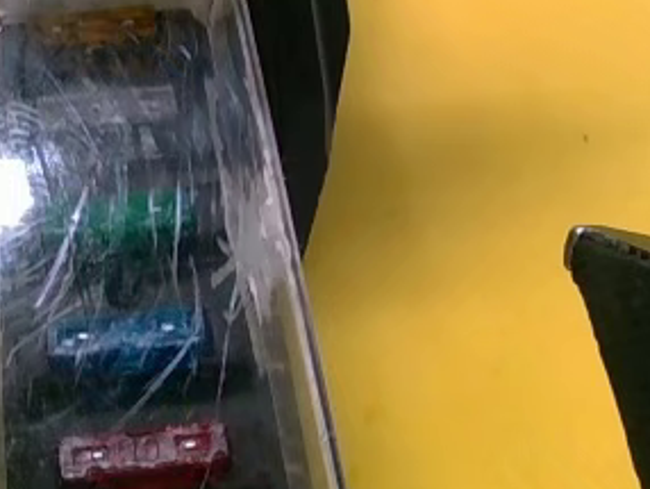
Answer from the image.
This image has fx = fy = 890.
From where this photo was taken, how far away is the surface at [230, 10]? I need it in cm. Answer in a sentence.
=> The surface at [230, 10] sits about 13.3 centimetres away.
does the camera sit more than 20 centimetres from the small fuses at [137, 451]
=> no
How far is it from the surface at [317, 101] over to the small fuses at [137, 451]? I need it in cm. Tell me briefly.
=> roughly 5.8 centimetres
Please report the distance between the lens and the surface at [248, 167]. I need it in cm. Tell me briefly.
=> Roughly 12.6 centimetres.
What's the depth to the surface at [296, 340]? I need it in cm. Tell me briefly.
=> About 11.6 centimetres.
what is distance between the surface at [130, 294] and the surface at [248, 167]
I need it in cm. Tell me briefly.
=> Roughly 2.5 centimetres.
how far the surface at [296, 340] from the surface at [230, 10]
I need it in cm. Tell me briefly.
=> ~5.2 centimetres
